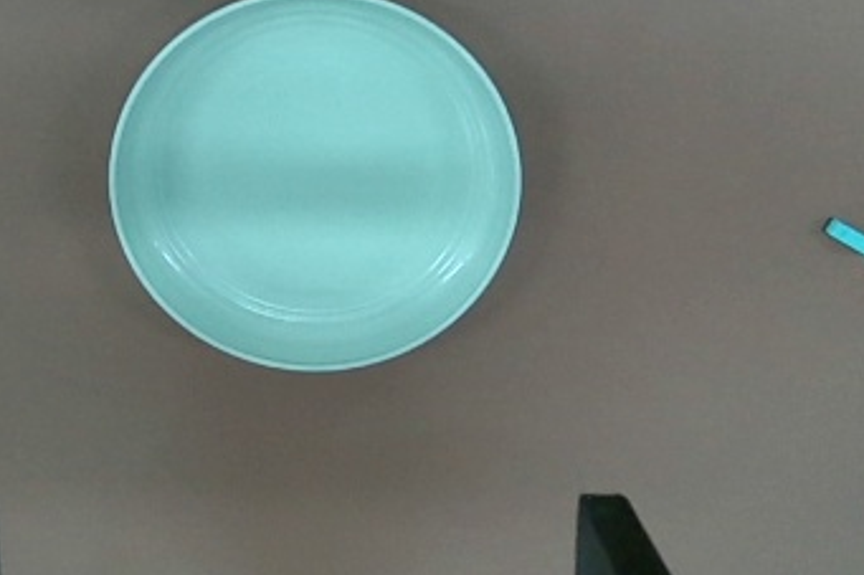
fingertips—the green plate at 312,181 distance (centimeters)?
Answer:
About 33.8 cm straight-line.
